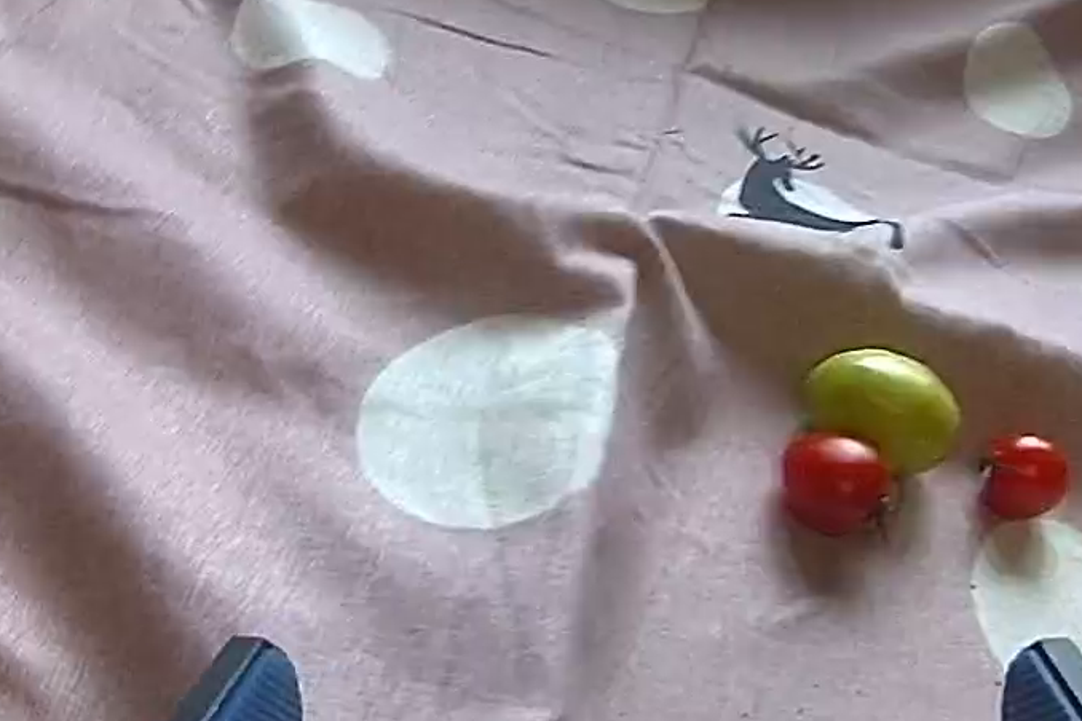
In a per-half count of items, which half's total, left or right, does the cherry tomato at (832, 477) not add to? Left.
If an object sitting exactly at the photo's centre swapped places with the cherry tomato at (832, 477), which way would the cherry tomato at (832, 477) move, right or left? Left.
